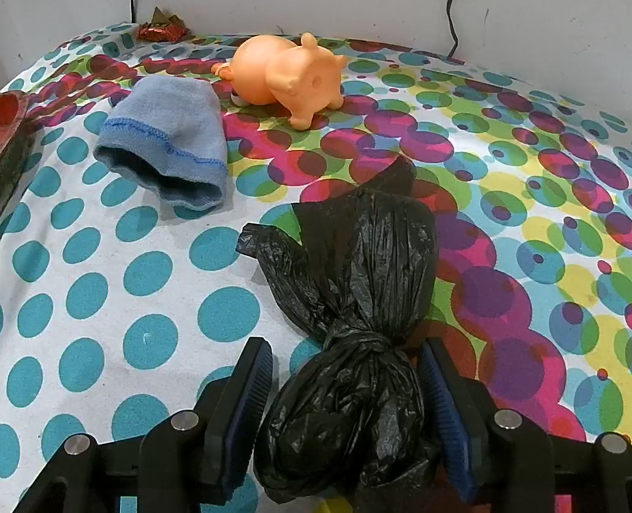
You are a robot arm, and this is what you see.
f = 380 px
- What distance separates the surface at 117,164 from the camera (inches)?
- 5.6 inches
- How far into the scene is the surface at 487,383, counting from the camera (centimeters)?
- 11.5 centimeters
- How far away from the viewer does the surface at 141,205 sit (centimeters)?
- 18.3 centimeters
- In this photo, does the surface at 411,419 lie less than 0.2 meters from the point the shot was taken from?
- yes
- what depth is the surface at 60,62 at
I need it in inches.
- 12.6 inches
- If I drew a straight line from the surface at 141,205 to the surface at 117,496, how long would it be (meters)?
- 0.150 meters
